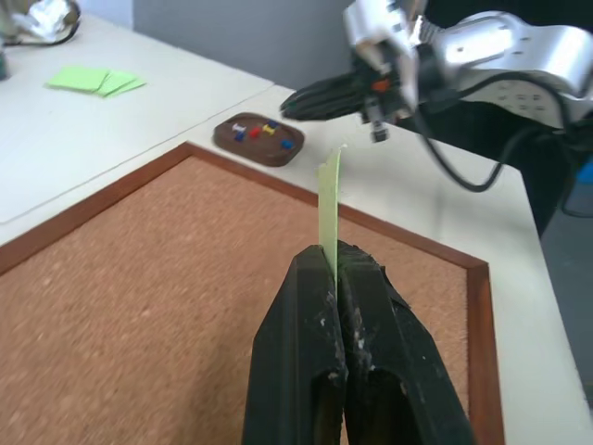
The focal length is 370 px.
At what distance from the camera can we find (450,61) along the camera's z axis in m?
0.298

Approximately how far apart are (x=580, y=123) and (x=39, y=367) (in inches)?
15.70

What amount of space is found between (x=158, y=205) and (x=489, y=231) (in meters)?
0.314

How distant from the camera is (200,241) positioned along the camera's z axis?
251 mm

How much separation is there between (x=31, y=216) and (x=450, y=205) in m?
0.376

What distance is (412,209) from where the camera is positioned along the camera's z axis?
0.368 m

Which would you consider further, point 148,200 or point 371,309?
point 148,200

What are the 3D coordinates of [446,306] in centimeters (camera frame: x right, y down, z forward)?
(10.5, 5.6, 25.3)

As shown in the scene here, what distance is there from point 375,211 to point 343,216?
0.167ft

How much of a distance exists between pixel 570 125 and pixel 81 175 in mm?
403

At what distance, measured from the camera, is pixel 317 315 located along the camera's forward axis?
0.214ft

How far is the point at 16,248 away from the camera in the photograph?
21.1 cm

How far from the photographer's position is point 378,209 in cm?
35.4

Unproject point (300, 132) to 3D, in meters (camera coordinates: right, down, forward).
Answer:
(0.006, -0.113, 0.436)

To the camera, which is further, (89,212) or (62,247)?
(89,212)

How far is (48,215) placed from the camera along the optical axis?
244 millimetres

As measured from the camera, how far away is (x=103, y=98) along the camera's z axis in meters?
0.420

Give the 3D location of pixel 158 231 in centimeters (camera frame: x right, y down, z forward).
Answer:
(-9.5, 0.4, 25.1)

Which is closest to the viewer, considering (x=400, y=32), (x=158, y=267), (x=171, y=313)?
(x=171, y=313)

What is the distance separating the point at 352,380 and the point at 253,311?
0.522 feet

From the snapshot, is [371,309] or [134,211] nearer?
[371,309]

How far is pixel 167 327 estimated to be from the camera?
194 mm

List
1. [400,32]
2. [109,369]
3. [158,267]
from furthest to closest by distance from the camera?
[400,32] > [158,267] > [109,369]
